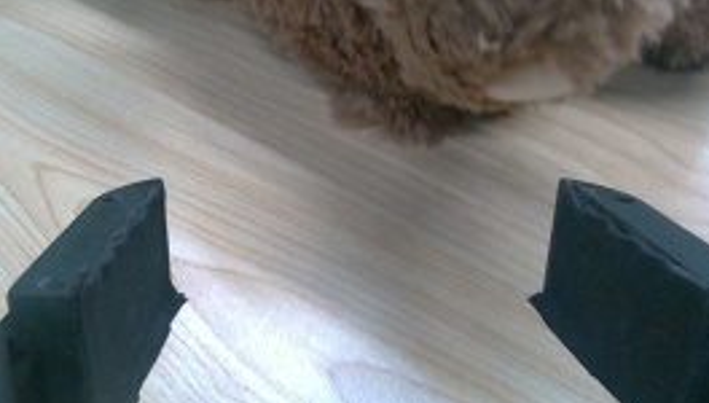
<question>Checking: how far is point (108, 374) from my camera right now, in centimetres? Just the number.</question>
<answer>7.1</answer>
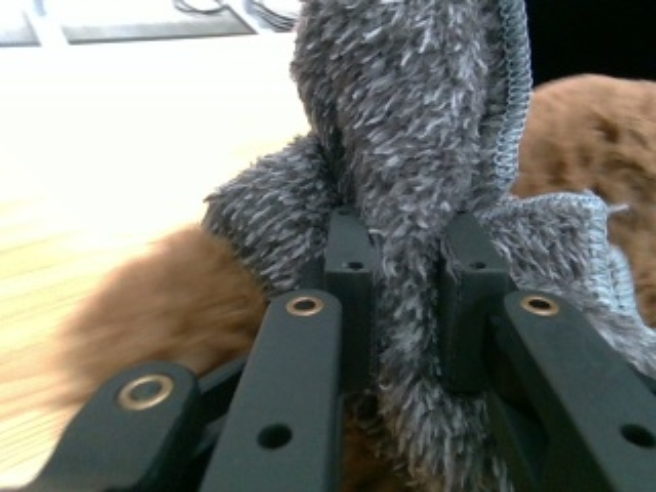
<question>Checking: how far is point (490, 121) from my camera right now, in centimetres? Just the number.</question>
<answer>12.1</answer>
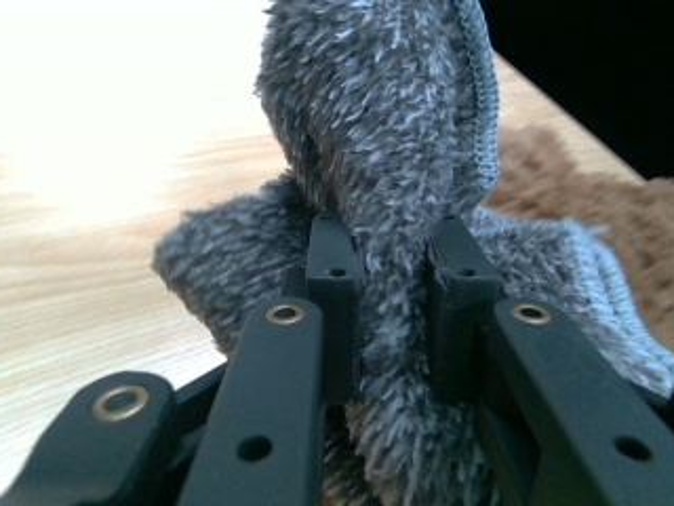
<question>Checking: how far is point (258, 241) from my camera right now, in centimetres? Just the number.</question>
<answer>12.2</answer>
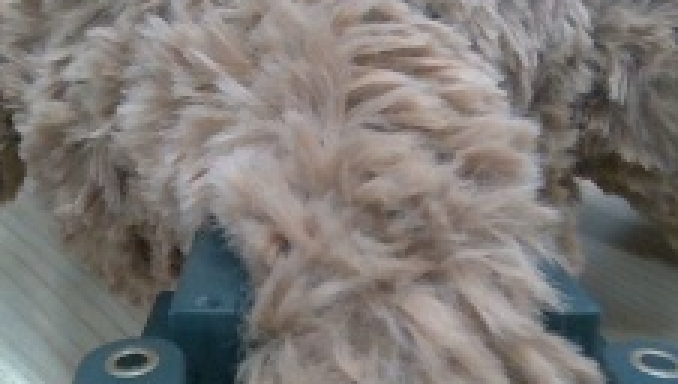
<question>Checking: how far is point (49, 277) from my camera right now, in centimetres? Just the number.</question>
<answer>18.6</answer>
